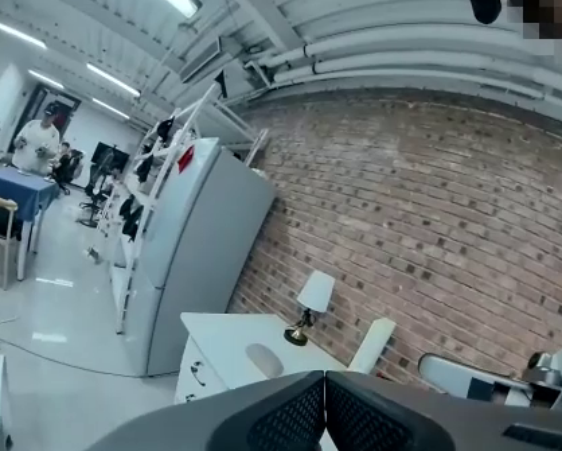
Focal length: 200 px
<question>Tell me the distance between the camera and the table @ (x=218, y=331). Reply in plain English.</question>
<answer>The scene depth at the table @ (x=218, y=331) is 30.6 inches.</answer>
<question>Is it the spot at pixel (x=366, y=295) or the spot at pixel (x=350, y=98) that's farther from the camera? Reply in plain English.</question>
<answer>When the spot at pixel (x=366, y=295) and the spot at pixel (x=350, y=98) are compared by camera distance, the farther is the spot at pixel (x=350, y=98).</answer>
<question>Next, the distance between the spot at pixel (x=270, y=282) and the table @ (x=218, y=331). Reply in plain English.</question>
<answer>A straight line from the spot at pixel (x=270, y=282) to the table @ (x=218, y=331) would be 23.5 inches long.</answer>
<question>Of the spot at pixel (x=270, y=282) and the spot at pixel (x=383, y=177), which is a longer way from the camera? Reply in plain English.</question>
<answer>Out of the spot at pixel (x=270, y=282) and the spot at pixel (x=383, y=177), the one further from the camera is the spot at pixel (x=270, y=282).</answer>
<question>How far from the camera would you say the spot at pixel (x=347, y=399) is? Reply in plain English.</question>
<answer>The spot at pixel (x=347, y=399) has a depth from the camera of 2.6 inches.</answer>
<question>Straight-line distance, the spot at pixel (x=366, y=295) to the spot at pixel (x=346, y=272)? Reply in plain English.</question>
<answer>The straight-line distance between the spot at pixel (x=366, y=295) and the spot at pixel (x=346, y=272) is 6.7 inches.</answer>
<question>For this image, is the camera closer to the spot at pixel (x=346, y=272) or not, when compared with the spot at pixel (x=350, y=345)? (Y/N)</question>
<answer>N</answer>
